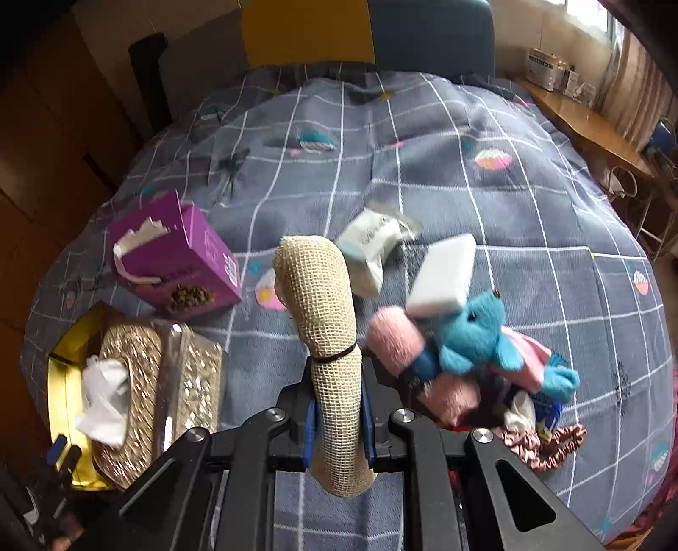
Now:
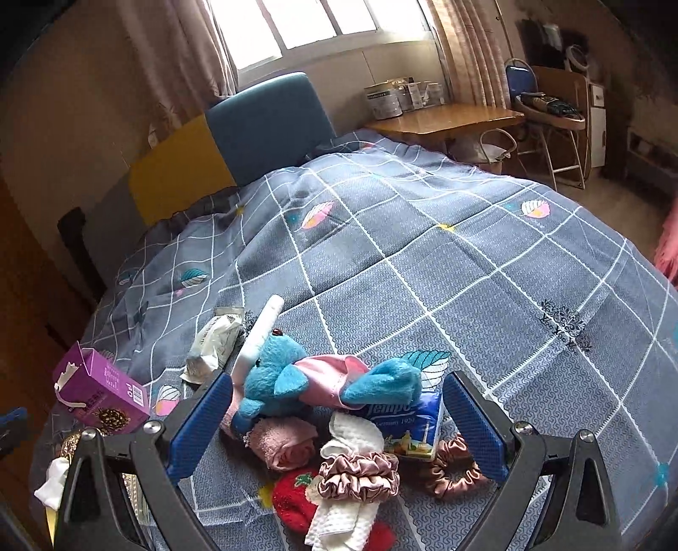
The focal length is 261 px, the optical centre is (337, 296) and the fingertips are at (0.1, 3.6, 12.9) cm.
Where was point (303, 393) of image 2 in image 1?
[520, 373]
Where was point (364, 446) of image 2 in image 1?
[531, 425]
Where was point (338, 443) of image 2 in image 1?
[521, 420]
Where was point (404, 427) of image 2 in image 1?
[543, 414]
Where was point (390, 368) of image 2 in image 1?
[574, 374]
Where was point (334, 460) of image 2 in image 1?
[517, 433]
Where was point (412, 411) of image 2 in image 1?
[550, 404]
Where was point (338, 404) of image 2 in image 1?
[534, 390]
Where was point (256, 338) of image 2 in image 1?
[462, 282]
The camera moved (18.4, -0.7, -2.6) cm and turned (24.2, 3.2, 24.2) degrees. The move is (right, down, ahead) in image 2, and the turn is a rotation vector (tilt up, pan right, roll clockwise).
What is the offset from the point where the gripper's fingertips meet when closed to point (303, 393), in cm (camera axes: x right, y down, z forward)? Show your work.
In image 1: (520, 373)
Lens distortion: too large to triangulate
Depth by eye ≈ 18.6 cm
Right of the camera ≈ -2.5 cm
Down from the camera ≈ 7.3 cm
Offset = (right, down, depth) - fingertips = (-2.5, 7.3, 18.6) - (0.1, 3.6, 12.9) = (-2.6, 3.7, 5.7) cm
Between the fingers? no
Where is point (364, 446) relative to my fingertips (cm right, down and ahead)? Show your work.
In image 1: (531, 425)
Lens distortion: too large to triangulate
Depth by eye ≈ 14.7 cm
Right of the camera ≈ 1.8 cm
Down from the camera ≈ 9.7 cm
Offset = (right, down, depth) - fingertips = (1.8, 9.7, 14.7) - (0.1, 3.6, 12.9) = (1.7, 6.1, 1.8) cm
Between the fingers? no
